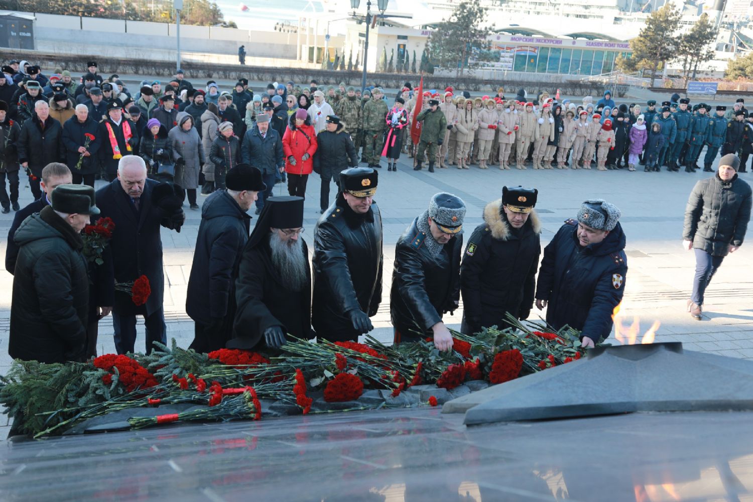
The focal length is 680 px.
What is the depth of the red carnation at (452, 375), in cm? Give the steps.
Opposite edges: (437, 380), (464, 380)
Physical span ≈ 13.9 cm
Apparent span = 464 - 437 = 27 px
Distance = focal length * physical span / apparent span = 680 * 13.9 / 27 = 350.1 cm
